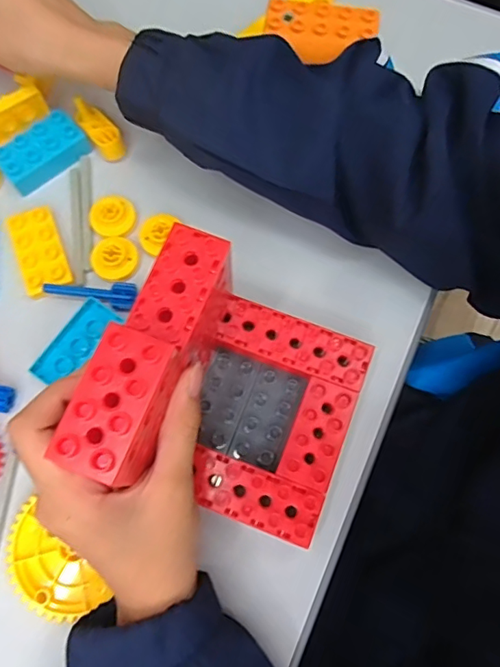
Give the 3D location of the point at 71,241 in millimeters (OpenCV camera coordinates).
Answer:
(-127, -66, 366)

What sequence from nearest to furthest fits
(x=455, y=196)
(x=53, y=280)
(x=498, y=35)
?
(x=455, y=196) → (x=53, y=280) → (x=498, y=35)

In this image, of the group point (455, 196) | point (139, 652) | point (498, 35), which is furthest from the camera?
point (498, 35)

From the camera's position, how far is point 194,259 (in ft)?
0.841

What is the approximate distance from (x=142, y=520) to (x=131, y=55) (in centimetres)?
27.1

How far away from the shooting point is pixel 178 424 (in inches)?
9.92

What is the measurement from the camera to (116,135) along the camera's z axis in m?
0.378

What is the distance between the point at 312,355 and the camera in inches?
12.57

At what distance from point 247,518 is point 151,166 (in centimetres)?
26.5

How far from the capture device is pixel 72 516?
22.5 cm

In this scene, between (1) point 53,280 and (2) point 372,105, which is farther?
(1) point 53,280

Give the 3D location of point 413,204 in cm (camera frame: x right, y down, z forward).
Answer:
(9.3, -7.3, 29.1)

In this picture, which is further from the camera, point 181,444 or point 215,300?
point 215,300

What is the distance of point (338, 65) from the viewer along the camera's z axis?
0.985 ft

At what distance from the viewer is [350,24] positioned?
35.3cm

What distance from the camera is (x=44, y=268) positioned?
351mm

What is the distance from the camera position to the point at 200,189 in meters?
0.383

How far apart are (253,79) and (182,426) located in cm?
20.0

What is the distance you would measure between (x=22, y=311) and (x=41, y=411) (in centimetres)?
15.8

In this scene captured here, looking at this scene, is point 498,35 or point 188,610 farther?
point 498,35

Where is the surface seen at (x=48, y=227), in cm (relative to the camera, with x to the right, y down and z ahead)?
(-14.3, -7.6, 36.4)

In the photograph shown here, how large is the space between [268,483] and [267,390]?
0.197 feet

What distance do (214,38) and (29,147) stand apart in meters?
0.154
